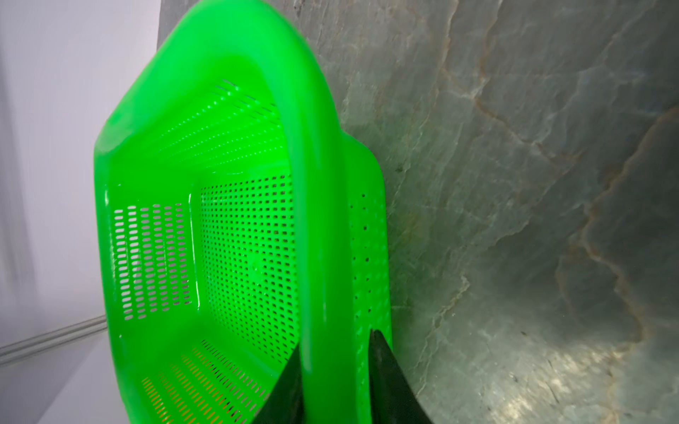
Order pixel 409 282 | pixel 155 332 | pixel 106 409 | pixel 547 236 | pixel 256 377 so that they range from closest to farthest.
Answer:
1. pixel 547 236
2. pixel 409 282
3. pixel 256 377
4. pixel 155 332
5. pixel 106 409

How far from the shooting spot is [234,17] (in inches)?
2.80

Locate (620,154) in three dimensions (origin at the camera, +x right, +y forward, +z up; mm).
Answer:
(105, 90, 17)

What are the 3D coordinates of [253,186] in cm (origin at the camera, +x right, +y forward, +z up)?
(-8.1, 21.6, 1.5)

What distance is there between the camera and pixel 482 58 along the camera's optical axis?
11.5cm

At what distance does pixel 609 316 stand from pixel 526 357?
0.04m

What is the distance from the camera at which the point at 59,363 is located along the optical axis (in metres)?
0.59

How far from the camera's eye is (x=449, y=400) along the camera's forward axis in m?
0.14

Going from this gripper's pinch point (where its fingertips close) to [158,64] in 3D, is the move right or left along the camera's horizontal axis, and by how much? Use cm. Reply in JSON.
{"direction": "left", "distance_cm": 8.3}

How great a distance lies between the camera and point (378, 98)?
0.494ft

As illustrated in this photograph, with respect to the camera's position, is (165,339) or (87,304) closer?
(165,339)

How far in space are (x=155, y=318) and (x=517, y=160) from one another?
0.35m

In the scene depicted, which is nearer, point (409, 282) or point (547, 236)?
point (547, 236)

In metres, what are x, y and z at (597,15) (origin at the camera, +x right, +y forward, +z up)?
(0.097, 0.091, 0.067)

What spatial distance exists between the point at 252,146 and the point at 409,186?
12.2 centimetres

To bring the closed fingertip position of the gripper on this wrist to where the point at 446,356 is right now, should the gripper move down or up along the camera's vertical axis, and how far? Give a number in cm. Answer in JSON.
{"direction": "down", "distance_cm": 3.1}

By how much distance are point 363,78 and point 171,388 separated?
0.30 m

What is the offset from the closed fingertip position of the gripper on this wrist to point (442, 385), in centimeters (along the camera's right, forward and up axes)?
(5.8, 4.5, -4.9)

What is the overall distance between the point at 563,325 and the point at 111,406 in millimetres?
908

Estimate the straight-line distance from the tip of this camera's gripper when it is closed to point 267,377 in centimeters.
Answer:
14.9

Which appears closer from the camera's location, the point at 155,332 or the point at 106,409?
the point at 155,332

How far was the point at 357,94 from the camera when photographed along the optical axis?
0.16 meters

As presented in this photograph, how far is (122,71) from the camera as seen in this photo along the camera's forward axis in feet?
1.36

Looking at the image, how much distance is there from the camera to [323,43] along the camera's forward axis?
17.5 cm

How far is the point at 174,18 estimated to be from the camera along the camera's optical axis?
13.69 inches

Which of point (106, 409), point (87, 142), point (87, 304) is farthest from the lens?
point (87, 304)

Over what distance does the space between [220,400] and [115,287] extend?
0.15 metres
